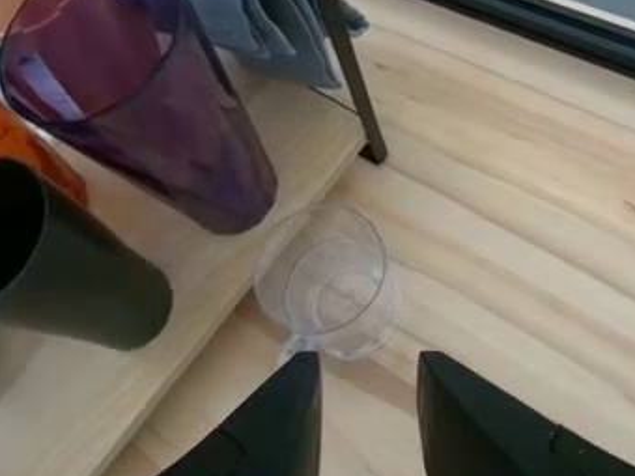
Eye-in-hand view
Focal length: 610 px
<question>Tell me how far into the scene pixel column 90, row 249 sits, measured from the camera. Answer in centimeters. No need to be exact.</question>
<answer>30 centimeters</answer>
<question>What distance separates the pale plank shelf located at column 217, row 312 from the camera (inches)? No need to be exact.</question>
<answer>15 inches</answer>
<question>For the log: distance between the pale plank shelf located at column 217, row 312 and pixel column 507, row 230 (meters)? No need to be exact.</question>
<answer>0.19 meters</answer>
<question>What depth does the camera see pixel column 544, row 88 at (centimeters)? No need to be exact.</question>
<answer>42 centimeters</answer>
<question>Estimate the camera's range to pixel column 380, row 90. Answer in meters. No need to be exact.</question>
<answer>0.46 meters</answer>
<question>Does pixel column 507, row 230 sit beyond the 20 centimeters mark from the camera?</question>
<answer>Yep</answer>
